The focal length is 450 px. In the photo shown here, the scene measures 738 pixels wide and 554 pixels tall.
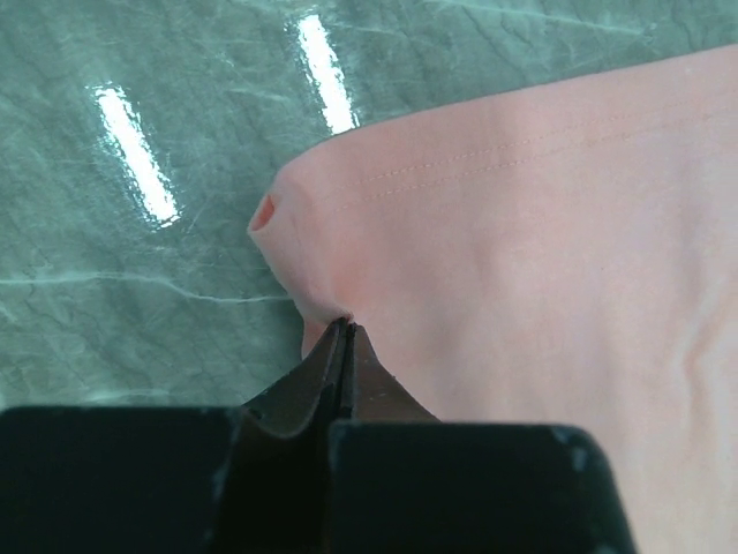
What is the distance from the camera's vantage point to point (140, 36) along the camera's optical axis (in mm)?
132

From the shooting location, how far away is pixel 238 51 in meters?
0.14

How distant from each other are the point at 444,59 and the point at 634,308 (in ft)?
0.44

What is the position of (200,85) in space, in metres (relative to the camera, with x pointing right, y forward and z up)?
(-0.052, 0.139, 0.060)

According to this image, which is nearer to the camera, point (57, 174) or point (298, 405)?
point (298, 405)

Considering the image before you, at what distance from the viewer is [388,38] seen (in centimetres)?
14.6

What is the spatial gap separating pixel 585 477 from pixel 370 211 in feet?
0.44

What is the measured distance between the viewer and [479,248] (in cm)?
17.2

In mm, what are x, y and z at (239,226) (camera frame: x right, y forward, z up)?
(-43, 153, 18)

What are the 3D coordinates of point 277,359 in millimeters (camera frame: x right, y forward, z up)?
(-34, 169, -30)

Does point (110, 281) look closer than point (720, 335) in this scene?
Yes

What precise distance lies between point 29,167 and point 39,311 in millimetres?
46

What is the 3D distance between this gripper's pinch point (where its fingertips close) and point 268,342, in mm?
35

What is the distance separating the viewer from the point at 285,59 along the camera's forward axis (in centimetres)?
14.2

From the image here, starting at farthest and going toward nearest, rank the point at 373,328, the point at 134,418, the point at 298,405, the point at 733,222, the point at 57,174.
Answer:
the point at 733,222, the point at 373,328, the point at 57,174, the point at 298,405, the point at 134,418

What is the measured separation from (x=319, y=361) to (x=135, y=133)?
3.72 inches

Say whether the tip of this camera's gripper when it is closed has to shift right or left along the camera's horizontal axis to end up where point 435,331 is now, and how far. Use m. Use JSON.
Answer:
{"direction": "right", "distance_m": 0.033}

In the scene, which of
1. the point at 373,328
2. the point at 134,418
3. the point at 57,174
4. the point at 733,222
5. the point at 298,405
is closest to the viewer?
the point at 134,418

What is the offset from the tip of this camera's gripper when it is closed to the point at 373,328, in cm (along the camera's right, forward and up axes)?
(0.8, 2.3, -0.1)

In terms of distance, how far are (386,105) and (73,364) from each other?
13.9 cm

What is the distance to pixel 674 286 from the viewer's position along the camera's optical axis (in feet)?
0.65

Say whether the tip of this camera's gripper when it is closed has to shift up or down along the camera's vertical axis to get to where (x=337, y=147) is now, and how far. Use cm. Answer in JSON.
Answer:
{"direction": "up", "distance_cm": 6.2}

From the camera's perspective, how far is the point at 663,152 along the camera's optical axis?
178 mm

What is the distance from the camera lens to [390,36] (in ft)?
0.48

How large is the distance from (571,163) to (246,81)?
0.12m

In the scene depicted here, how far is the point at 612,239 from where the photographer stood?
184 millimetres
